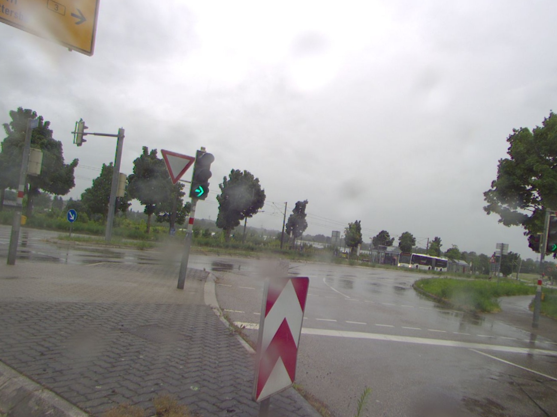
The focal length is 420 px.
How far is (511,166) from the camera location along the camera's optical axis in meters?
18.5

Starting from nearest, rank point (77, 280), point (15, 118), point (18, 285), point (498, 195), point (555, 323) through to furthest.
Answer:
point (18, 285), point (77, 280), point (555, 323), point (498, 195), point (15, 118)

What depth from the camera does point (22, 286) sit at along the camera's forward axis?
7937 mm

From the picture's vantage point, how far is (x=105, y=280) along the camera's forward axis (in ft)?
32.6

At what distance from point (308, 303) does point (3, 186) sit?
35489mm

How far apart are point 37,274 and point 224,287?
4.59 metres

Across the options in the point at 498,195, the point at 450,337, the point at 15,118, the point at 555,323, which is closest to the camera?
the point at 450,337

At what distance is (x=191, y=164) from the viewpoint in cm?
1045

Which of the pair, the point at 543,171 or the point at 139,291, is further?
the point at 543,171

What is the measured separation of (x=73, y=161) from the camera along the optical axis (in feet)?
133

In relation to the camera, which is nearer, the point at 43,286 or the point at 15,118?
the point at 43,286

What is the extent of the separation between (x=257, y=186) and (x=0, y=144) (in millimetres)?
25049

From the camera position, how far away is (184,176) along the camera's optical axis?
410 inches

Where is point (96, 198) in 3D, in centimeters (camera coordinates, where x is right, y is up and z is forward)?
(-2355, 122, 5711)

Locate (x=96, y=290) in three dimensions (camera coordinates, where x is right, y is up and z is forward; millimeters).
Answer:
(-3543, -1561, 8431)

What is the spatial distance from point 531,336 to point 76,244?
1816 cm

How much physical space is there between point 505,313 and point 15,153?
1508 inches

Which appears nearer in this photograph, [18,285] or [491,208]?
[18,285]

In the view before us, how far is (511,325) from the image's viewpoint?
12.8m

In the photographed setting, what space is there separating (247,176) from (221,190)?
11.8ft

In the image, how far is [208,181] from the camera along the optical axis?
10439mm

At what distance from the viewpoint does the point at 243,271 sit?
59.1 ft

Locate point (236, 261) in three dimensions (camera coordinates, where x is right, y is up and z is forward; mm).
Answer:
(-2291, -2847, 23489)
